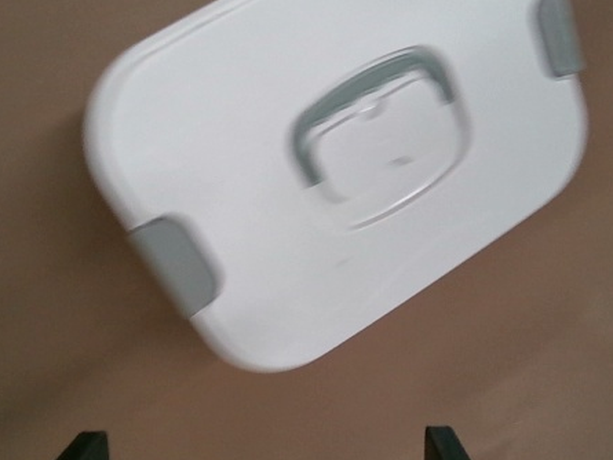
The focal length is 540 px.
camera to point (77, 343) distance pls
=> 471 millimeters
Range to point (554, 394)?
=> 696 millimeters
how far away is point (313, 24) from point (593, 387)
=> 648 millimeters
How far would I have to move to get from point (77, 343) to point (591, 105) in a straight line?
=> 590 millimeters
